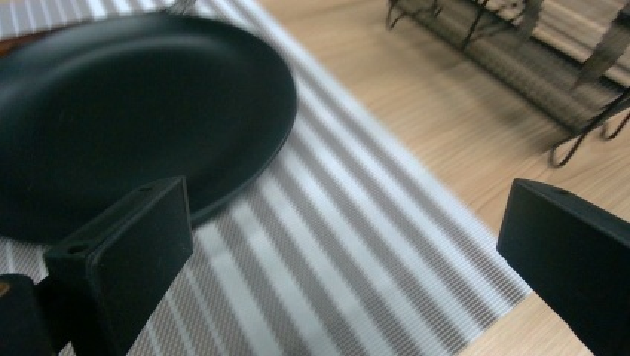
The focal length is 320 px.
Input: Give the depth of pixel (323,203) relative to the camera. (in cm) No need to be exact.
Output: 20
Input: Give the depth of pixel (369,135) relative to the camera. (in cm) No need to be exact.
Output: 24
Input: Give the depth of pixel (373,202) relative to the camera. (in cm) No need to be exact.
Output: 20
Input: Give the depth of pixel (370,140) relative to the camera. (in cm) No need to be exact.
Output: 24
